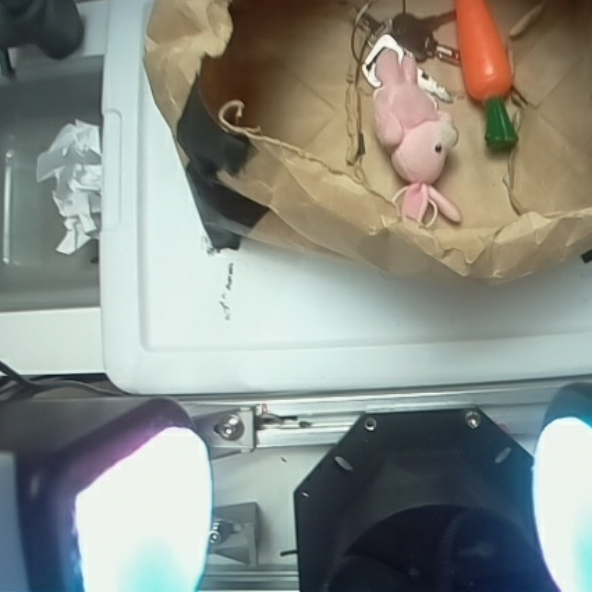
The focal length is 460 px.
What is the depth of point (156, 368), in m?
0.287
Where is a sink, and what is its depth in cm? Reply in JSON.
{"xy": [2, 272], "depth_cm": 33.8}
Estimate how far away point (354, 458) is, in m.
0.255
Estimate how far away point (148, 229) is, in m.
0.297
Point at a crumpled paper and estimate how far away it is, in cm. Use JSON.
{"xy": [74, 180], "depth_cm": 32.2}
